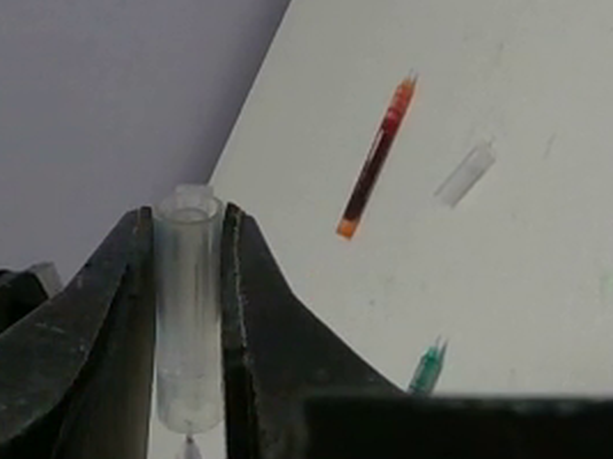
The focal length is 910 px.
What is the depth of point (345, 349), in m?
0.091
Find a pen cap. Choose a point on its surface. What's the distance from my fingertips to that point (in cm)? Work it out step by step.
Where the fingertips would meet: at (189, 234), depth ≈ 14.9 cm
Pen cap: at (191, 216), depth ≈ 14.1 cm
Ahead = object depth − fingertip depth = 14.1 − 14.9 = -0.8 cm
Right of the fingertips ≈ 0.1 cm
Down from the fingertips ≈ -0.4 cm
Total distance = √(ahead² + right² + down²) = √((-0.8)² + 0.1² + (-0.4)²) = 0.9 cm
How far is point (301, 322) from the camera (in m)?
0.098
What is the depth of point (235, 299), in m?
0.105
